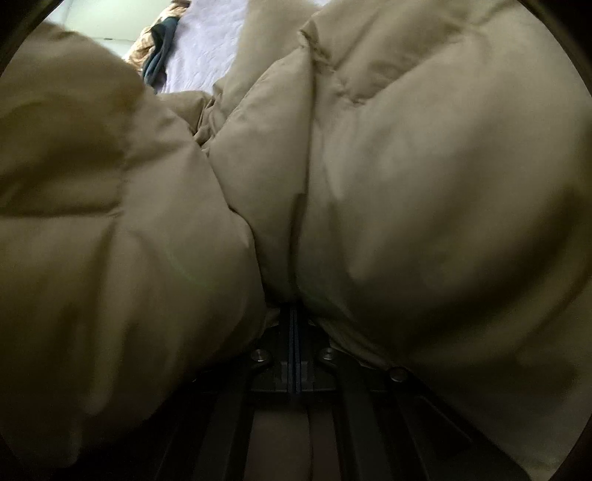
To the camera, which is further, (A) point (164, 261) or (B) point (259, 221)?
(B) point (259, 221)

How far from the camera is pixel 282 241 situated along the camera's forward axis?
0.084 metres

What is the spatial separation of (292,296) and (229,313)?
0.119 feet

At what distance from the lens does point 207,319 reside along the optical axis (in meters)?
0.062

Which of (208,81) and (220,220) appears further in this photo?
(208,81)

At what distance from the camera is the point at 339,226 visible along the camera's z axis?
0.070m

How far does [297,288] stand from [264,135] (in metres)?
0.064

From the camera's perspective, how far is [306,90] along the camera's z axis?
0.229 feet

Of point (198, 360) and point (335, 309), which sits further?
point (335, 309)

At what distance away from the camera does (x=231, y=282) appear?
0.226 ft

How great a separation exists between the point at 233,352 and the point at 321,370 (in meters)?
0.033

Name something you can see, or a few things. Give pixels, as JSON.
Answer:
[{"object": "jacket", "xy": [407, 185]}]

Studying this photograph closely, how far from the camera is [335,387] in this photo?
0.218 ft

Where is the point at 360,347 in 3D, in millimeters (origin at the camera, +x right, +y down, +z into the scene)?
(26, 37, 80)

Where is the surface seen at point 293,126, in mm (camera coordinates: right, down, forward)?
(1, -45, 72)

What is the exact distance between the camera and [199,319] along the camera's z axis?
0.060m

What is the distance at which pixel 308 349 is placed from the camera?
0.268 feet

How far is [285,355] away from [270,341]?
0.010 meters
